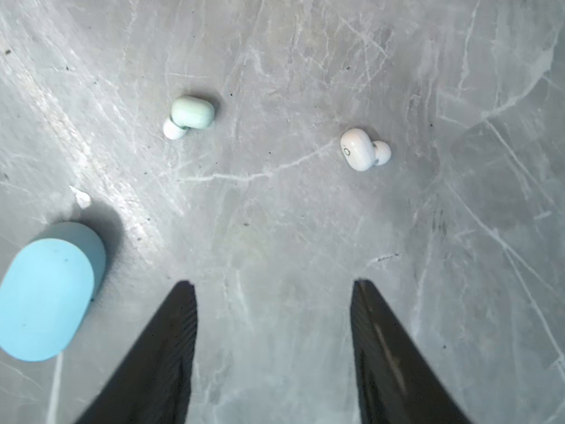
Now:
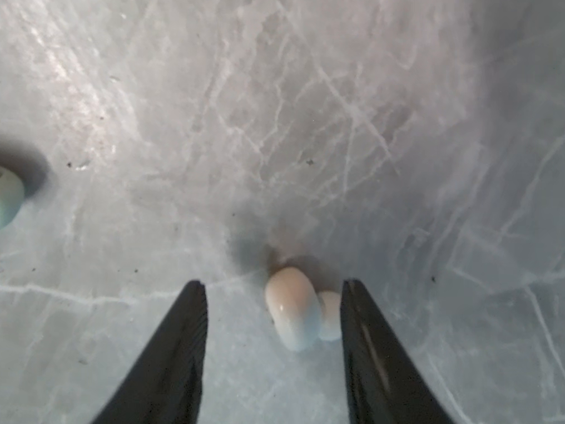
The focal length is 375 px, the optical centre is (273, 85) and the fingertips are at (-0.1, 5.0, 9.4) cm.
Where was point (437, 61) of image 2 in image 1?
[396, 2]
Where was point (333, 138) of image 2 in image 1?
[357, 52]
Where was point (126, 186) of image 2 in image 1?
[259, 101]
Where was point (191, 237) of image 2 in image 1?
[296, 125]
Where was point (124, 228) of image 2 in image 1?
[261, 127]
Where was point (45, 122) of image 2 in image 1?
[219, 73]
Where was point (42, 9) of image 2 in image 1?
[215, 19]
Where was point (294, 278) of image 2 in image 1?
[356, 133]
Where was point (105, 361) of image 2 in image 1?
[258, 222]
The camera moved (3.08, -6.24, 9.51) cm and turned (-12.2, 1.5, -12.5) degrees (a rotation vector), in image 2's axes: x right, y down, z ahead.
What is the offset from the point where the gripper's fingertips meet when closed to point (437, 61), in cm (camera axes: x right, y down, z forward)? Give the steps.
Same point in image 1: (396, 2)
Lens distortion: small
With the camera's turn undone = (396, 2) rotated by (12.2, -1.5, 12.5) degrees = (418, -55)
Shift in y = -55 - 61 = -116 px
Pixels from centre = -55 - 85 = -140 px
Depth = (focal length * move down - pixels from centre * move ahead) / shift = (375 * (-6.24) - (-140) * 9.51) / (-116) = (-2340 - (-1331.4)) / (-116) = -1008.6 / (-116) = 8.7 cm
Right of the camera = (x - centre x) * depth / focal length = (437 - 273) * 8.7 / 375 = 3.8 cm
Down from the camera = (y - centre y) * depth / focal length = (61 - 85) * 8.7 / 375 = -0.6 cm
Offset = (right, down, depth) - fingertips = (3.8, -0.6, 8.7) - (-0.1, 5.0, 9.4) = (3.9, -5.6, -0.7) cm
Between the fingers? no
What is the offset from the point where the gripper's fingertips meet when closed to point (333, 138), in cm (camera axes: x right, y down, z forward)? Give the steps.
Same point in image 1: (357, 52)
Lens distortion: small
With the camera's turn undone = (357, 52) rotated by (12.2, -1.5, 12.5) degrees = (364, -11)
Shift in y = -11 - 138 = -149 px
Pixels from centre = -11 - 85 = -96 px
Depth = (focal length * move down - pixels from centre * move ahead) / shift = (375 * (-6.24) - (-96) * 9.51) / (-149) = (-2340 - (-912.96)) / (-149) = -1427.04 / (-149) = 9.6 cm
Right of the camera = (x - centre x) * depth / focal length = (333 - 273) * 9.6 / 375 = 1.5 cm
Down from the camera = (y - centre y) * depth / focal length = (138 - 85) * 9.6 / 375 = 1.4 cm
Offset = (right, down, depth) - fingertips = (1.5, 1.4, 9.6) - (-0.1, 5.0, 9.4) = (1.6, -3.6, 0.2) cm
Between the fingers? no
